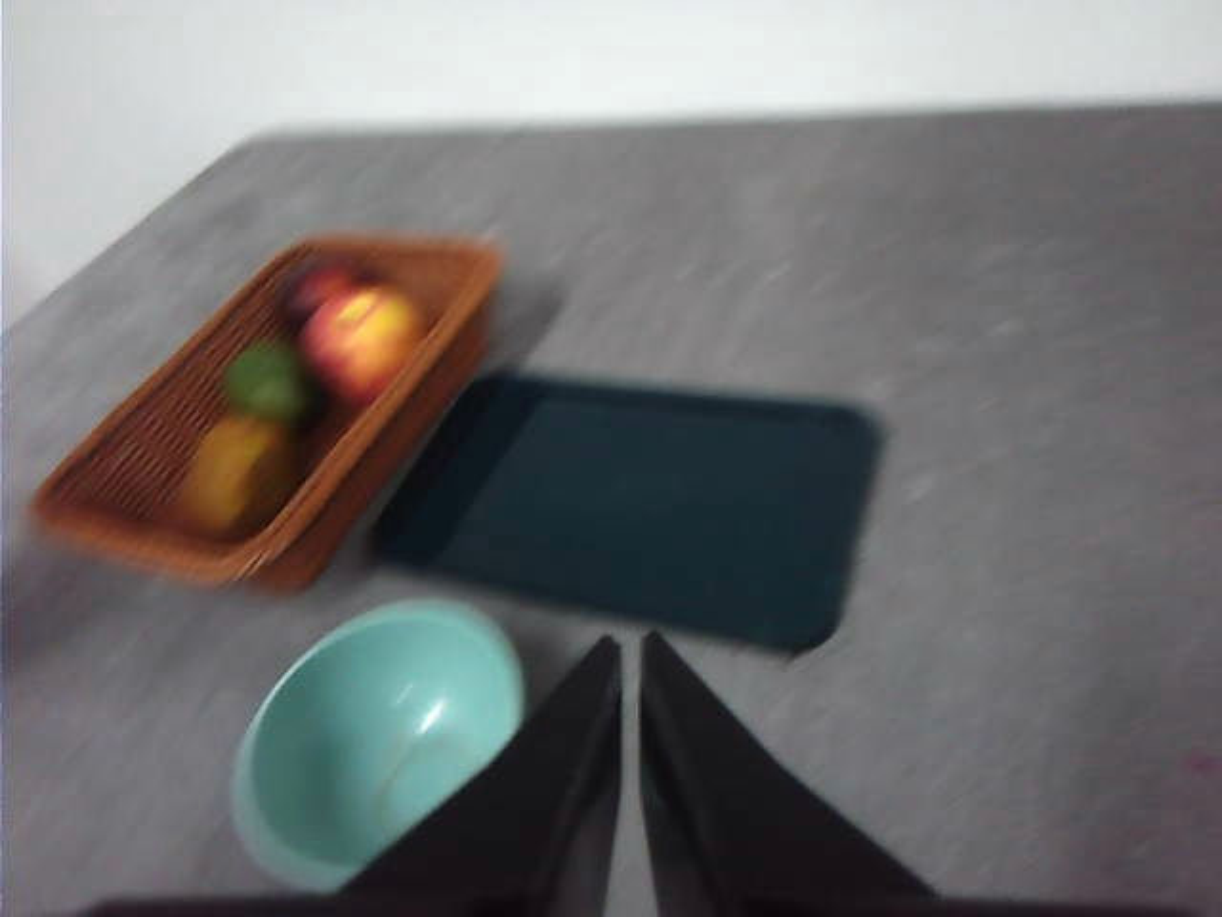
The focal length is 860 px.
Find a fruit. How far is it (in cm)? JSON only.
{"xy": [367, 333], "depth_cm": 52.2}
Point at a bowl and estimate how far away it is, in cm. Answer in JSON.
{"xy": [396, 707], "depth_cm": 40.8}
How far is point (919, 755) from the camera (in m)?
0.35
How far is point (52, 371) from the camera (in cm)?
71.2
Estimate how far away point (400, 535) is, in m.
0.50
